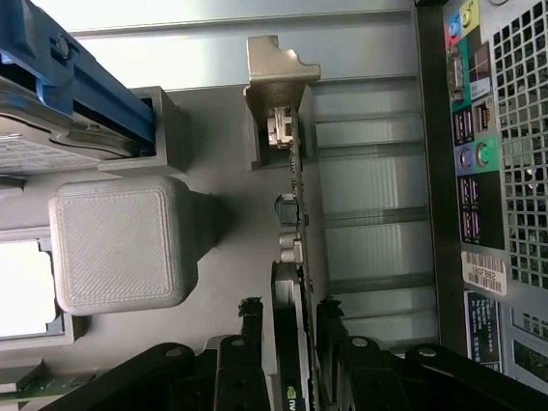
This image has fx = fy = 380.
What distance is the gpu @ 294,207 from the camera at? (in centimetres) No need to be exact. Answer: 15
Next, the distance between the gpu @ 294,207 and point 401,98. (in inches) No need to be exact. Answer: 5
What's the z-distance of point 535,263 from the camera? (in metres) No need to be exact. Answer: 0.16
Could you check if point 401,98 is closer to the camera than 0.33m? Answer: Yes.
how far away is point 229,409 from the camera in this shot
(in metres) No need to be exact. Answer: 0.07
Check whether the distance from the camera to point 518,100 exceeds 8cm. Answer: Yes.
